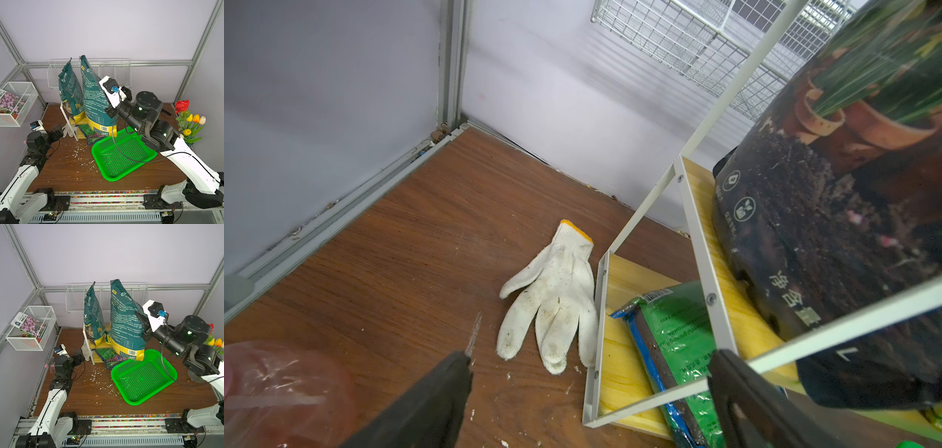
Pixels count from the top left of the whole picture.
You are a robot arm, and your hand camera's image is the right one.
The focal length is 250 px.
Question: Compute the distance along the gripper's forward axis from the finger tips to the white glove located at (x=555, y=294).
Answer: 0.183 m.

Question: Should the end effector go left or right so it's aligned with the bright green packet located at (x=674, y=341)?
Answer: Right.

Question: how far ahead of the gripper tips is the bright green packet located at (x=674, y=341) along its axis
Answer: 0.114 m.

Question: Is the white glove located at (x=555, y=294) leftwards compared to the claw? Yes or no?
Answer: Yes.

